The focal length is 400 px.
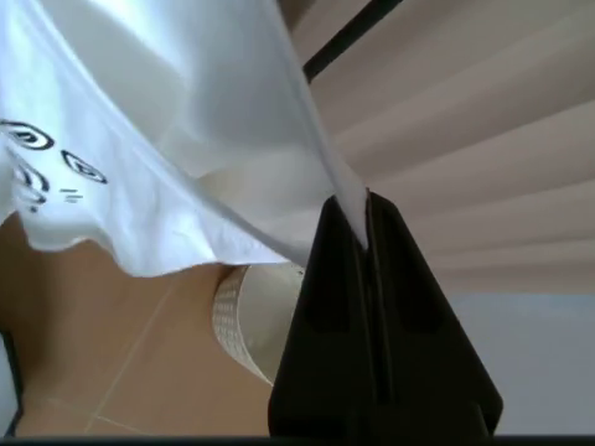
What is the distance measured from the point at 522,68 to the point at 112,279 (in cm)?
112.3

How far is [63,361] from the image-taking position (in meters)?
1.096

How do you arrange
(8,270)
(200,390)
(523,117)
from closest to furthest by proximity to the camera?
(523,117) < (8,270) < (200,390)

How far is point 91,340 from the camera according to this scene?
3.711ft

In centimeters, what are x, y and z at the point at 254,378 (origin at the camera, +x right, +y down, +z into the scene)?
(-13.6, 51.3, 133.5)

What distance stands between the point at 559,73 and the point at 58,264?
1220mm

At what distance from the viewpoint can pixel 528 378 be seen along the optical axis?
1045 mm

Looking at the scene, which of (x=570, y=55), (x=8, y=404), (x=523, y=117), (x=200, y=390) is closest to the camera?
(x=570, y=55)

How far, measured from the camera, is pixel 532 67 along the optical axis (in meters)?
0.604

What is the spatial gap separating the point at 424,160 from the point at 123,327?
939 millimetres

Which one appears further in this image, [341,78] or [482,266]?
[482,266]

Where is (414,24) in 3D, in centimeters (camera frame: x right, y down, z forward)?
(19.9, -33.6, 66.0)

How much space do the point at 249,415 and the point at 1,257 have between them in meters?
0.836

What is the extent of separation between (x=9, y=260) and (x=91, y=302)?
0.219 meters

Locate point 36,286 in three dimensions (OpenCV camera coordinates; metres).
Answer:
(-0.673, 0.166, 1.091)

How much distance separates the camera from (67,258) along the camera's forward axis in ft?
3.696

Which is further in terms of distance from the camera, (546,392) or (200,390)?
(200,390)

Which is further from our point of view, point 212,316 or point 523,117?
point 212,316

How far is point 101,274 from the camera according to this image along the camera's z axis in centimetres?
116.5

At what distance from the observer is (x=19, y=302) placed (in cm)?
106.9

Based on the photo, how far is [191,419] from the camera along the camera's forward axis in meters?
1.224

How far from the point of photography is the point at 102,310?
115.5cm

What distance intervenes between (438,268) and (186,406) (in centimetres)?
95.8
